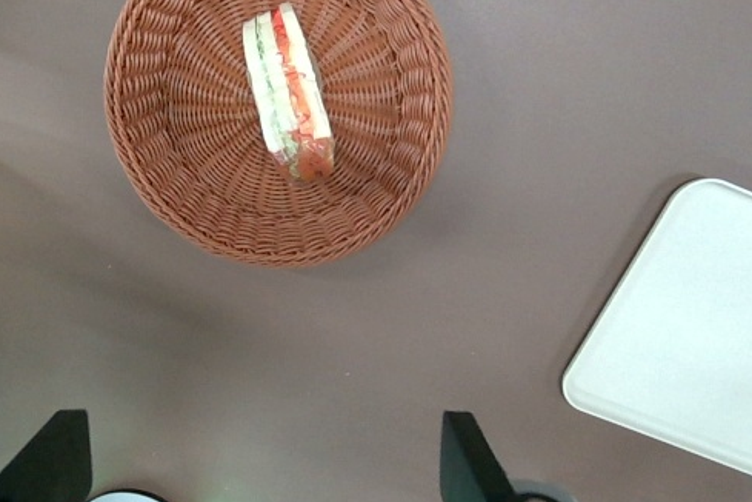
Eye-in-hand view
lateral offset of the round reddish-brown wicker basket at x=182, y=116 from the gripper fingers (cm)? left 10.9
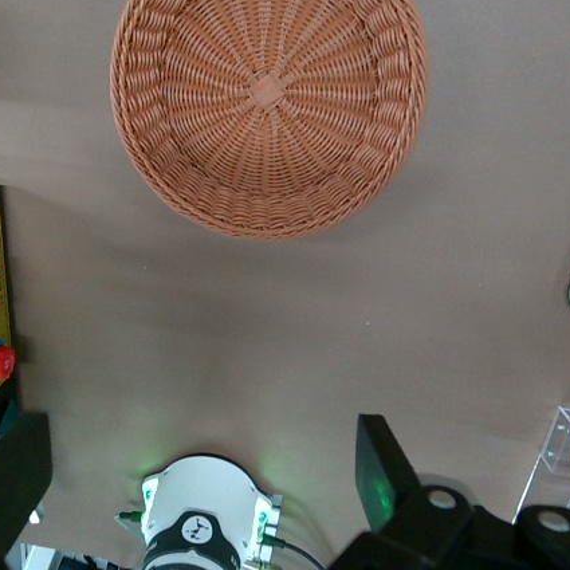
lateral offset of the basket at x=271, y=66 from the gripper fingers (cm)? right 3.9
